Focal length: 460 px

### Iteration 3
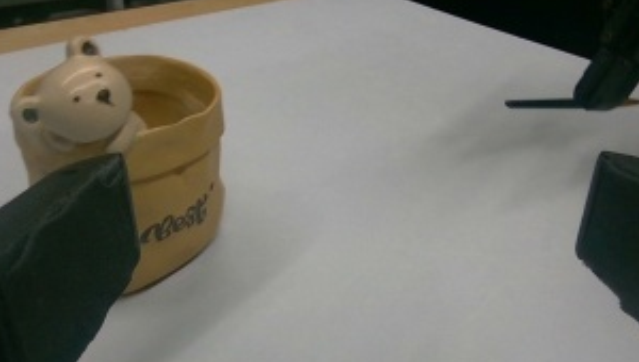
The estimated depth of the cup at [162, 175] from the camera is 18 centimetres.
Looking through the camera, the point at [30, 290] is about 6 centimetres away.
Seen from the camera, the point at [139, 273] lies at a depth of 19 centimetres.
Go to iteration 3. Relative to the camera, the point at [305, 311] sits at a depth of 21 centimetres.
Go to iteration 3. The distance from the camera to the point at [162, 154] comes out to 17 centimetres.

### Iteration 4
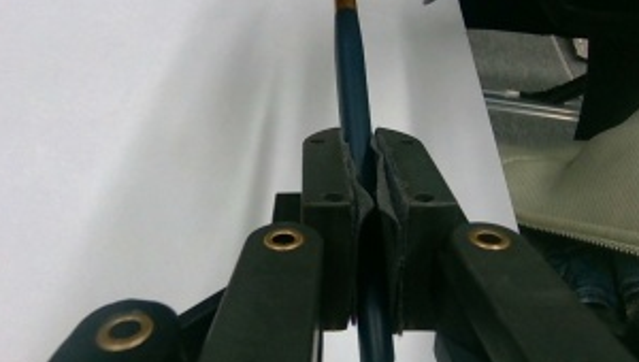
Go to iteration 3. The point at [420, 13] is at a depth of 64 centimetres.
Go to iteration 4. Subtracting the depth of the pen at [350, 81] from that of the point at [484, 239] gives -6 centimetres.
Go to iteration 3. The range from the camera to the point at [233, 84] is 38 centimetres.
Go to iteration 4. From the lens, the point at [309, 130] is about 25 centimetres away.
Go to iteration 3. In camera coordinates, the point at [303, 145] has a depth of 32 centimetres.
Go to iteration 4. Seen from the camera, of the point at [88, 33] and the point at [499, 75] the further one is the point at [499, 75].
